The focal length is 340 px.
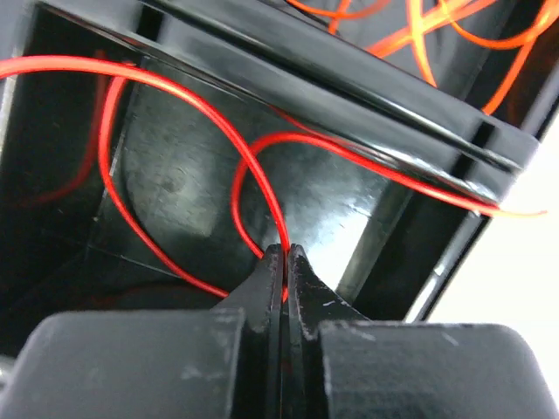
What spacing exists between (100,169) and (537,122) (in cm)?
18.1

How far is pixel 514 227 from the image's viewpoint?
0.622ft

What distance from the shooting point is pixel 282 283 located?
0.105 m

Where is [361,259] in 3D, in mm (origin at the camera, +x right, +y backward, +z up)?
(42, -187, -27)

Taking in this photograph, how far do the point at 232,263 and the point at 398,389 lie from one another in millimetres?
158

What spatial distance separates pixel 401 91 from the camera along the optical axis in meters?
0.088

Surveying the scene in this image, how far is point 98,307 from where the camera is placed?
14.0 centimetres

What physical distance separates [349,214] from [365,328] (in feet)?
0.487

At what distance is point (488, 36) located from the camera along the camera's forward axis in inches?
6.18

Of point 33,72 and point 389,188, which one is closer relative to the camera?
point 33,72

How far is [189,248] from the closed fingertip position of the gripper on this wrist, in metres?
0.058

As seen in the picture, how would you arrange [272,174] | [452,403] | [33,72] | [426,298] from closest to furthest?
[452,403] < [33,72] < [426,298] < [272,174]

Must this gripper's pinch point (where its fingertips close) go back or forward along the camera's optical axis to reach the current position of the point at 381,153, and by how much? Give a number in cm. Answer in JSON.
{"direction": "back", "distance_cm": 5.5}

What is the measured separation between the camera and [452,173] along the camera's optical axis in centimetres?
9.7

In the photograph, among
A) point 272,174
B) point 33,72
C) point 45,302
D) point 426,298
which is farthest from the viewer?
point 272,174

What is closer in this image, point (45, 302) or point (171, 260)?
point (45, 302)

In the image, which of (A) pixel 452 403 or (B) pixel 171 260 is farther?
(B) pixel 171 260

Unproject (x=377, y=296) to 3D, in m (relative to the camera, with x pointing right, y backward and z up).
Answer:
(0.049, -0.176, -0.045)

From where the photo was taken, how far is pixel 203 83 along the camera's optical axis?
6.07 inches

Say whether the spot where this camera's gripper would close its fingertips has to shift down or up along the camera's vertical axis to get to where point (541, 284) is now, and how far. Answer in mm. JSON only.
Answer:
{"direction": "down", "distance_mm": 25}

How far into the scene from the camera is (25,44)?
81 millimetres

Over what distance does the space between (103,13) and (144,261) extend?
127 millimetres

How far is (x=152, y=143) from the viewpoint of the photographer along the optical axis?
6.37 inches

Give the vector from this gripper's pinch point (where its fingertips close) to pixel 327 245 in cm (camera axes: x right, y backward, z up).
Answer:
(2.2, -3.4, 0.0)

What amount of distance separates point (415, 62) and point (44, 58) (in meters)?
0.146

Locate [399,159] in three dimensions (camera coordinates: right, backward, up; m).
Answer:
(0.032, -0.096, 0.014)
